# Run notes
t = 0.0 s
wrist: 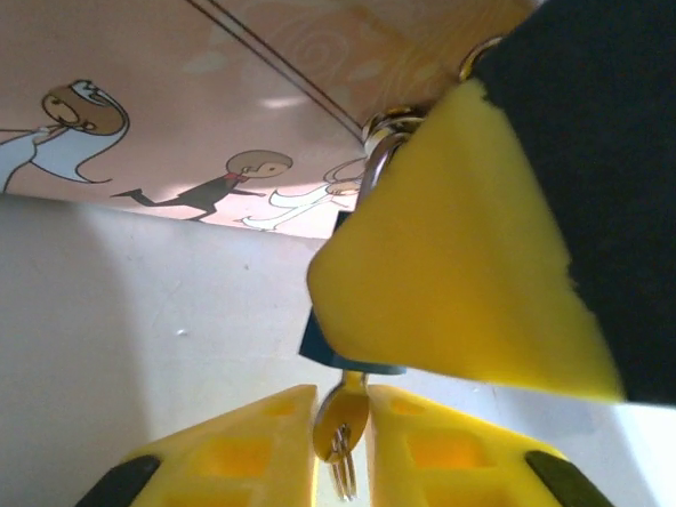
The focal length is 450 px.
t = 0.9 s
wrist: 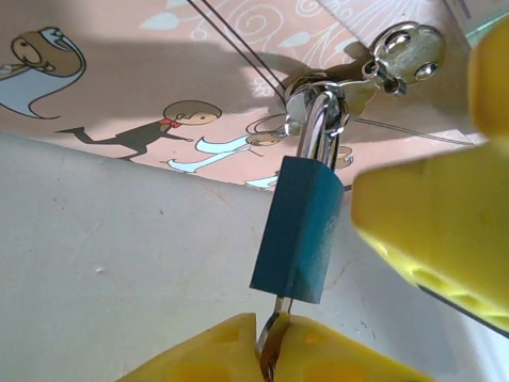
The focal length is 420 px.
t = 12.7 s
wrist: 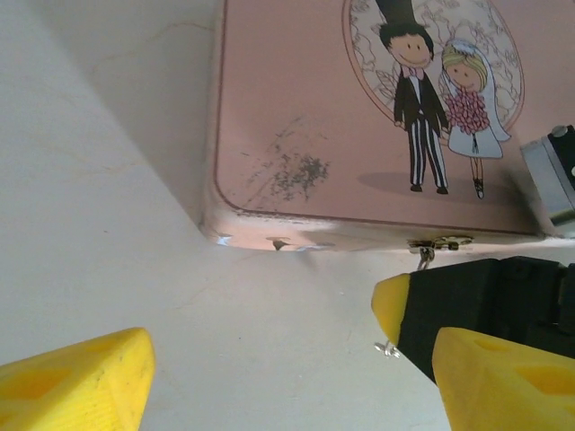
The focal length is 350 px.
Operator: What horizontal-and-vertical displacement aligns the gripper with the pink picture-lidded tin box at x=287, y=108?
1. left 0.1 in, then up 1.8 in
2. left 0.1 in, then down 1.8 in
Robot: 1
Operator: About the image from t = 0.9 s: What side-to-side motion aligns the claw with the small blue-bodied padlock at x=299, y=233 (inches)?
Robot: right 0.2 in
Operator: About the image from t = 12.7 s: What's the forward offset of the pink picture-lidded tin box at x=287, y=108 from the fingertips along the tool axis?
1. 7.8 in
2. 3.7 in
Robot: 2
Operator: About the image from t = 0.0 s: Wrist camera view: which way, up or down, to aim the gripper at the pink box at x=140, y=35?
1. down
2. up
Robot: 2
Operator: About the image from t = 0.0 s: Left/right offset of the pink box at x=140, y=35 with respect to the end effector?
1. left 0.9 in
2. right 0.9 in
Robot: 1
